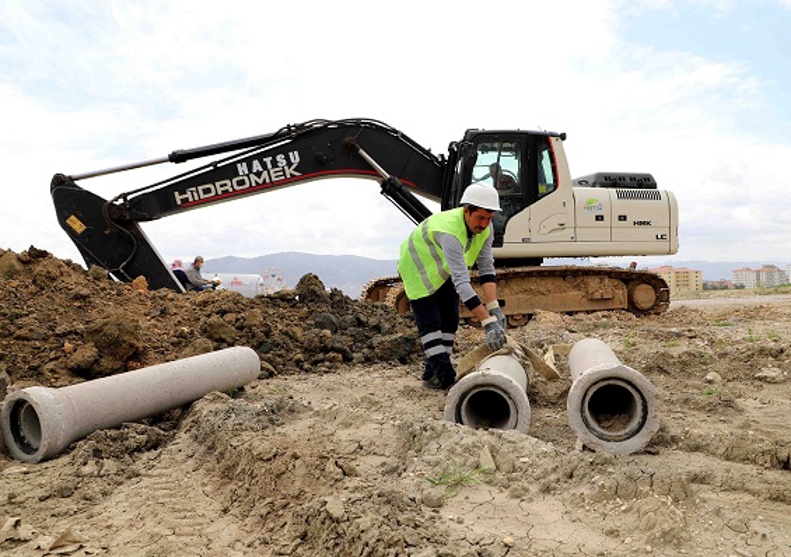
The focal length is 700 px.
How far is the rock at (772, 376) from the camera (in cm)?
632.4
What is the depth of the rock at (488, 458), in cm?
362.5
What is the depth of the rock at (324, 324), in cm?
868.0
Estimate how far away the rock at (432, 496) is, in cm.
325.1
